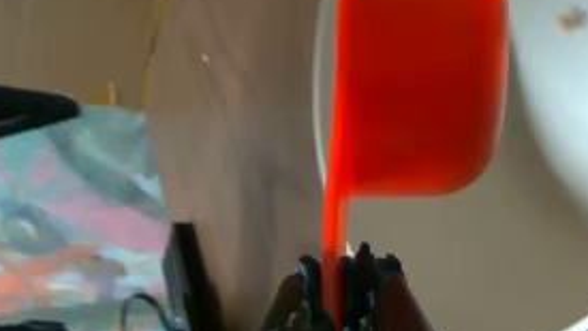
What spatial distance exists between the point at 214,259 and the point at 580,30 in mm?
508

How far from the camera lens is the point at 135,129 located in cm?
111.7

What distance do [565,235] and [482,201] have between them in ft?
0.103

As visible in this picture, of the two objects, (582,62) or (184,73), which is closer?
(582,62)

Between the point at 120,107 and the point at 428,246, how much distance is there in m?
0.924

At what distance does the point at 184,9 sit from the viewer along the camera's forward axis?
2.797 feet

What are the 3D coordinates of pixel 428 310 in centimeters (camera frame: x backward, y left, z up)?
(-19.5, -3.7, -3.9)

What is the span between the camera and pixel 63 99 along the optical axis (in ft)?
1.030

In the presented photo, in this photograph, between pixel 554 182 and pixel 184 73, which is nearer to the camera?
pixel 554 182

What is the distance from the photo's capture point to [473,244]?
0.733ft

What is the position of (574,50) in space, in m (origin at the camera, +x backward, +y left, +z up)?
(-0.220, -0.092, 0.038)

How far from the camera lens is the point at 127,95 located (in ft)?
3.542

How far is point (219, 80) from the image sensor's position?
70.5 cm

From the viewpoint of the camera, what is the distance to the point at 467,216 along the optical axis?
236mm

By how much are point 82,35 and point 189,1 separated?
0.246 m

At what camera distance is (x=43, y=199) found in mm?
1166

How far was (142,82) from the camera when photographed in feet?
3.465

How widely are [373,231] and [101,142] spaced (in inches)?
37.44

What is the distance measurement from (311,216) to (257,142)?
5.01 inches

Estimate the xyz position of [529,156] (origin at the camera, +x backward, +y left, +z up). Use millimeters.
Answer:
(-237, -81, 3)
